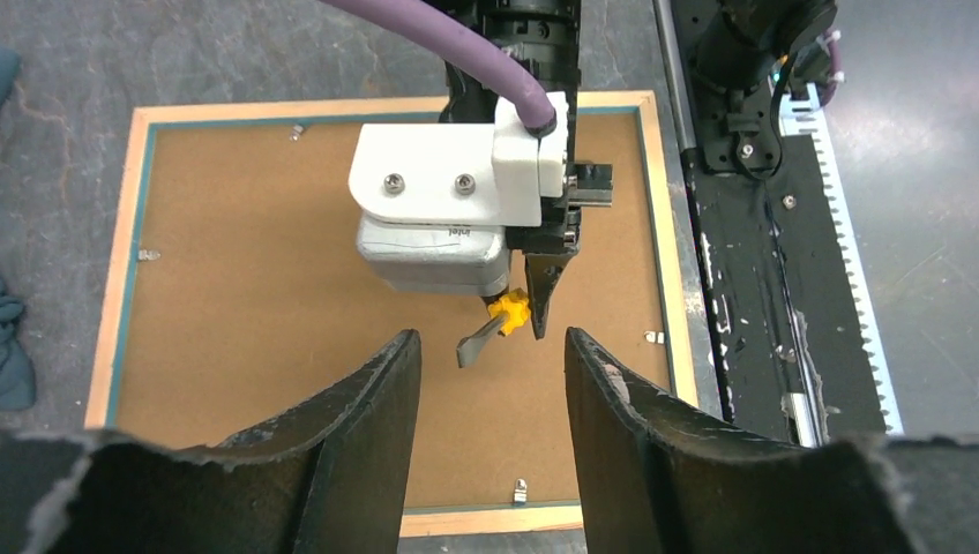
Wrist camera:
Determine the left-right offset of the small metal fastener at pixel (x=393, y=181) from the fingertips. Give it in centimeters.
Left 3 cm
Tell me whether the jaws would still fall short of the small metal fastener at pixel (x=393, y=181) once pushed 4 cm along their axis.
No
